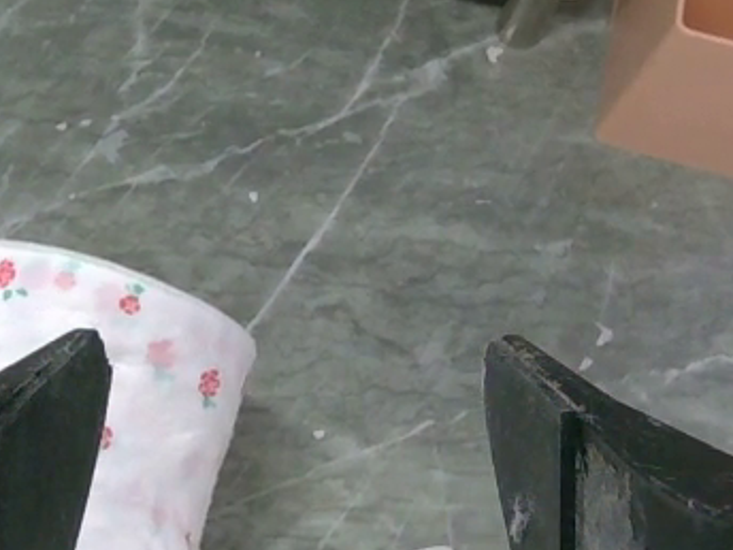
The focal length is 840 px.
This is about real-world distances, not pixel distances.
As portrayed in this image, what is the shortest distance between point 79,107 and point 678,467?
34.4cm

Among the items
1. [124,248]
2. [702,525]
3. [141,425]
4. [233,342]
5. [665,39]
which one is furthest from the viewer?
[124,248]

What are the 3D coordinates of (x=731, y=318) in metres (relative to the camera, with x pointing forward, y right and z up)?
(0.379, 0.162, -0.019)

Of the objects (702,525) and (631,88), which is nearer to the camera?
(702,525)

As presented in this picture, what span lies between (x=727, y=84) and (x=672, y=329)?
10.7 cm

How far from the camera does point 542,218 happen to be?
38.4 centimetres

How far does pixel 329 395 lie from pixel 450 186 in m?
0.112

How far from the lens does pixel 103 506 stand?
227 millimetres

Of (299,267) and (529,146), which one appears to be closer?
(299,267)

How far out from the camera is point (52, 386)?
4.55 inches

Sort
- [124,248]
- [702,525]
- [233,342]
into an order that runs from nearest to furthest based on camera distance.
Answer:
1. [702,525]
2. [233,342]
3. [124,248]

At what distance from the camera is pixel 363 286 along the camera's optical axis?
1.190 feet

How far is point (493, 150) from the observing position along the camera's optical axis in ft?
1.290

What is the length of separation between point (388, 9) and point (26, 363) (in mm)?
333

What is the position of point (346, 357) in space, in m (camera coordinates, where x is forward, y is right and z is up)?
(0.351, -0.009, -0.034)

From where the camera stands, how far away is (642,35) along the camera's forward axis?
363mm

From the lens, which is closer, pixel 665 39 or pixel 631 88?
pixel 665 39

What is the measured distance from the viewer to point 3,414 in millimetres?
99

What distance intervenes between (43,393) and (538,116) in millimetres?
330

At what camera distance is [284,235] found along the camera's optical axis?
366mm

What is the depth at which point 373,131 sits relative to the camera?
38.9 cm

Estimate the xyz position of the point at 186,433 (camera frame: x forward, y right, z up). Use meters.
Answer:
(0.250, -0.054, -0.047)

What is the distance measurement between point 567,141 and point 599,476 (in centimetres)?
32.2
